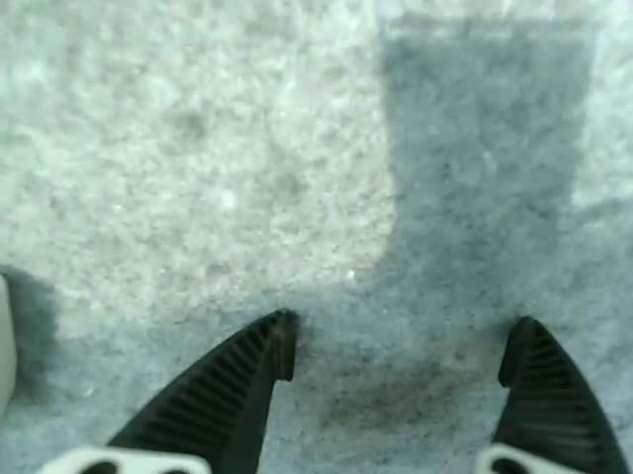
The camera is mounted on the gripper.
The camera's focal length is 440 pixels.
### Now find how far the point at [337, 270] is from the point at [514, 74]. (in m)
approx. 0.055 m

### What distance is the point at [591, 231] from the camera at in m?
approx. 0.103 m

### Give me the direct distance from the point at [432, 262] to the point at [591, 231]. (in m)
approx. 0.036 m

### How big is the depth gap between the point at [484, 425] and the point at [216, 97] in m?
approx. 0.060 m

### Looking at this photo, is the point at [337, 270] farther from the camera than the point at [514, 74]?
yes

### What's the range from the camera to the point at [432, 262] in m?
approx. 0.106 m

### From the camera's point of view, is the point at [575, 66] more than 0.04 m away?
yes

